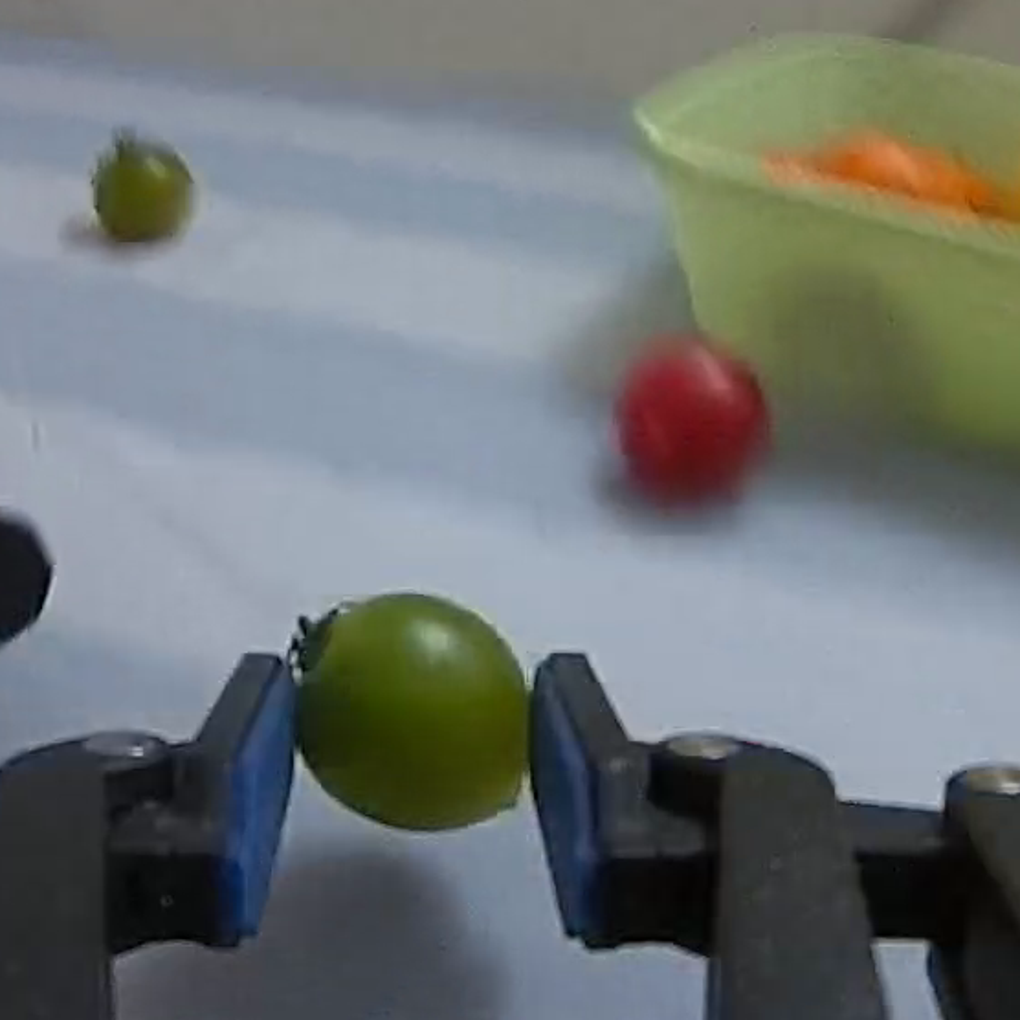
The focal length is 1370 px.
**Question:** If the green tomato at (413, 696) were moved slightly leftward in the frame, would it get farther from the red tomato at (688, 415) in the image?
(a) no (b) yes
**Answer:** b

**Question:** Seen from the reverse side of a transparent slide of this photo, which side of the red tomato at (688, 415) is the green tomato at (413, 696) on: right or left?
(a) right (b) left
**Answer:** a

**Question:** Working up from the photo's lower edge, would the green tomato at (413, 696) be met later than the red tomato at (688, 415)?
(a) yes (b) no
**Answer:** b

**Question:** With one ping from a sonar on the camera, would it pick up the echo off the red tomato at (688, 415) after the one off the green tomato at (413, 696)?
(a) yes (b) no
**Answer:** a

